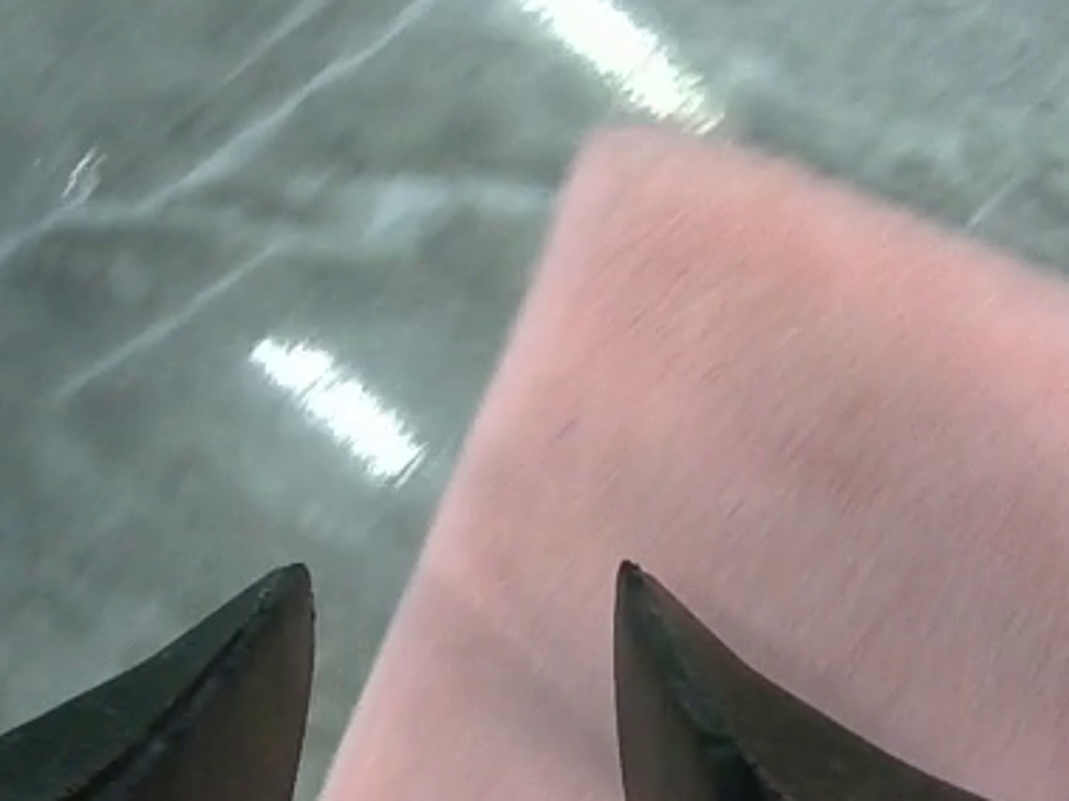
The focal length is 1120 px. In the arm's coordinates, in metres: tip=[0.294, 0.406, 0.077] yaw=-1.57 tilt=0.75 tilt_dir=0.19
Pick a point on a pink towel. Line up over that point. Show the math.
Pink towel: pixel (1025, 527)
Where the gripper would land: (531, 509)
Error right in the image ≈ 0.086 m
Error up in the image ≈ 0.001 m
Image right, in the arm's axes = (cos(yaw), sin(yaw)) = (cos(-1.57), sin(-1.57)) = (0.001, -1.000)
Image up, in the arm's axes = (-sin(yaw), cos(yaw)) = (1.000, 0.001)
Move = error right × image right + error up × image up = 0.086 × (0.001, -1.000) + 0.001 × (1.000, 0.001) = (0.001, -0.086) m
New position = tip + move = (0.294, 0.406) + (0.001, -0.086) = (0.295, 0.320) m
Length of the move = √(0.001² + (-0.086)²) = 0.086 m
Lined up before moving (within 0.02 m)? 0.086 ≥ 0.02, so no
